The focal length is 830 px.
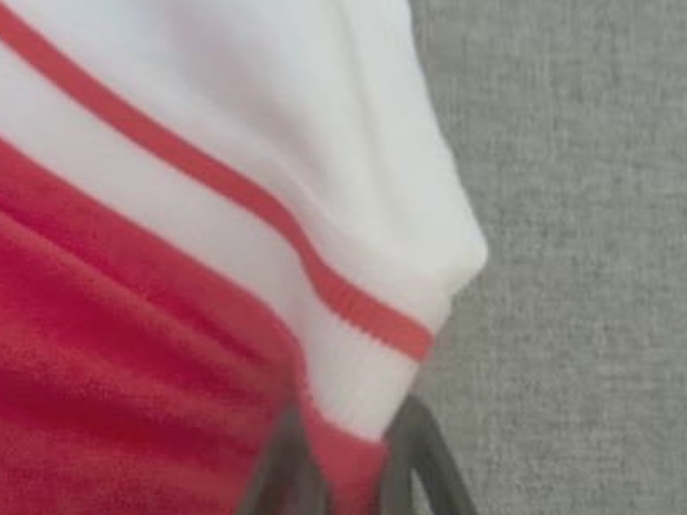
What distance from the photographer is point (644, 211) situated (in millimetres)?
145

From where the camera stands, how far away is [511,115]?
0.143 metres

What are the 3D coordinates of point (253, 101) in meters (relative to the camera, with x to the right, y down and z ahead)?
(-0.013, -0.022, 0.123)

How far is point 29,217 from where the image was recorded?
0.122m

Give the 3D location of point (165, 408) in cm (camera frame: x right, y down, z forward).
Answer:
(-2.6, 2.2, 11.9)

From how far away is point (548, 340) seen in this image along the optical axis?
135mm

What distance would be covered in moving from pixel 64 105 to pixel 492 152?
2.63 inches

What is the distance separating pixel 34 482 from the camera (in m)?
0.114

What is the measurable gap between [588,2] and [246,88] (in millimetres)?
67

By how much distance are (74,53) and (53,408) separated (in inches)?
2.08

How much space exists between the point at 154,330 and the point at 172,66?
0.130ft

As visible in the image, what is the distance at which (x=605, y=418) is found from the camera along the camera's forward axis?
13.4cm

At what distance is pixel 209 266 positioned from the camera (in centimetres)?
12.2

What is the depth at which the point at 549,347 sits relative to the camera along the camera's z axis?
0.135 meters

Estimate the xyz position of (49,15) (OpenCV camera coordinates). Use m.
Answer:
(-0.043, -0.035, 0.131)

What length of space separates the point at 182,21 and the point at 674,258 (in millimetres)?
89

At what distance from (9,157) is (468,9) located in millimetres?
77

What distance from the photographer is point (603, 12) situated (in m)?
0.153
